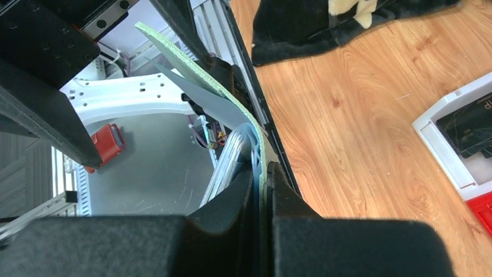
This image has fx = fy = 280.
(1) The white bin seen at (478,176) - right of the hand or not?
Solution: yes
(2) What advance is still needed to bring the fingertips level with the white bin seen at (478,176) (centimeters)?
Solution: around 11.6 cm
